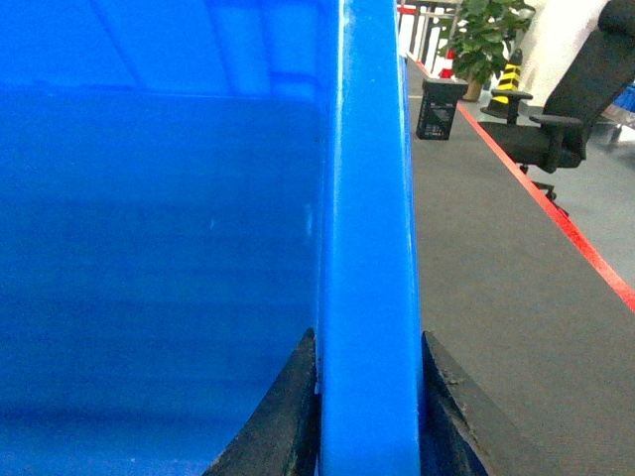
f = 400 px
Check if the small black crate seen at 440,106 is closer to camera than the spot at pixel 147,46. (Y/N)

N.

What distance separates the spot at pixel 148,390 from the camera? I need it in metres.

0.218 m.

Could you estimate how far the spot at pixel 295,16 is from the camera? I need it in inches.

Maybe 8.4 in.

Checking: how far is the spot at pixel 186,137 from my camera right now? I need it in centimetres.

The depth is 26.6 cm.

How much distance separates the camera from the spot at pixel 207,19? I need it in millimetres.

Maybe 225 mm.

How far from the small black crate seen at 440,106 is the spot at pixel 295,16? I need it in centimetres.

~83.8 cm

